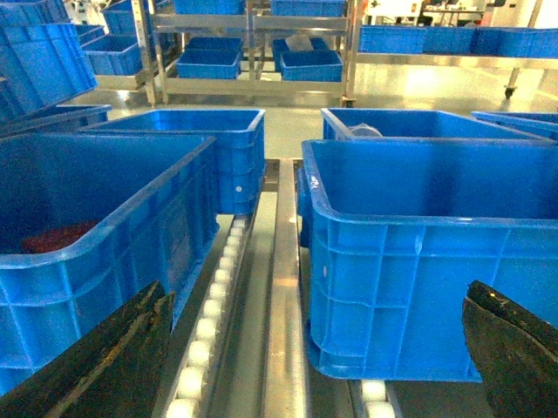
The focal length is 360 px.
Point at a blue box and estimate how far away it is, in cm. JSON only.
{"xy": [380, 292], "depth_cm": 28.6}
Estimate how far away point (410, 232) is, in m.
0.26
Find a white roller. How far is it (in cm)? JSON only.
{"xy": [193, 376], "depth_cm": 34.3}
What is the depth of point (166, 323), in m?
0.09
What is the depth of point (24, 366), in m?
0.23
